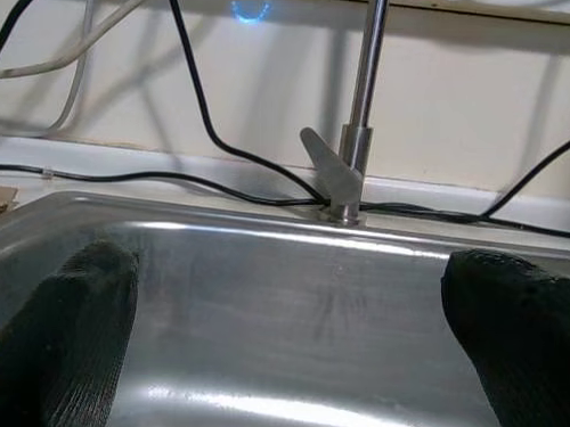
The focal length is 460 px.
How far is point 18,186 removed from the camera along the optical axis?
41.1 centimetres

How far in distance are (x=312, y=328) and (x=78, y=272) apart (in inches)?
13.86

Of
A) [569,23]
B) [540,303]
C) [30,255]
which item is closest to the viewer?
[540,303]

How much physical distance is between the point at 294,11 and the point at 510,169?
0.891ft

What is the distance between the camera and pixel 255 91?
464 mm

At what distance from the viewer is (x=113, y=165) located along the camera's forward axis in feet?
1.538

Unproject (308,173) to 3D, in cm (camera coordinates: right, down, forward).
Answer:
(2.4, -4.1, 47.9)

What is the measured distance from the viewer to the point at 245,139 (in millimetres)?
477

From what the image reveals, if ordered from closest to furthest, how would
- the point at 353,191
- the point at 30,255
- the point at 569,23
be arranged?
the point at 30,255 → the point at 353,191 → the point at 569,23

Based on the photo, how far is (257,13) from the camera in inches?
17.46

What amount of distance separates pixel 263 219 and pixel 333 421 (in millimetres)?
196

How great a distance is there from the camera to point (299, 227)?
405 millimetres

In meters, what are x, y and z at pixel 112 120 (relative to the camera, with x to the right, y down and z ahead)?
(-0.181, -0.098, 0.470)

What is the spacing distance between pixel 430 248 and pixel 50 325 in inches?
14.77

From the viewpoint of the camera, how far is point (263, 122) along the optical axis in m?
0.473

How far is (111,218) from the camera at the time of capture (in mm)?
369

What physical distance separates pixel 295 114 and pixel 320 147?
10.0cm

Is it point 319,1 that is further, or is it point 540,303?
point 319,1

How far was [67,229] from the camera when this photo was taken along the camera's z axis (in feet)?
1.104

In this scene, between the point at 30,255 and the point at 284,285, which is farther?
the point at 284,285

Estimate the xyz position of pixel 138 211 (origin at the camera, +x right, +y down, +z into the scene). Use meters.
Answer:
(-0.127, -0.002, 0.388)

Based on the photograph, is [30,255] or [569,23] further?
[569,23]

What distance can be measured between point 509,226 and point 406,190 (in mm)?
109
